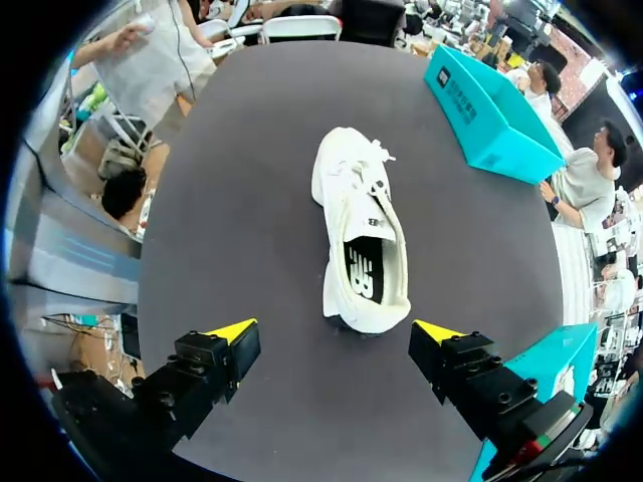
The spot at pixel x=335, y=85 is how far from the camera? 394 millimeters
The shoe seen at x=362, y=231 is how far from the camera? 201 millimeters
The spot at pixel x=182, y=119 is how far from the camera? 344 millimeters
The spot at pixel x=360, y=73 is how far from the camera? 420 millimeters
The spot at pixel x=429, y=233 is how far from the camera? 312 millimeters
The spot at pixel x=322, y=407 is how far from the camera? 232 millimeters
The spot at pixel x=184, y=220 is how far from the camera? 284 millimeters
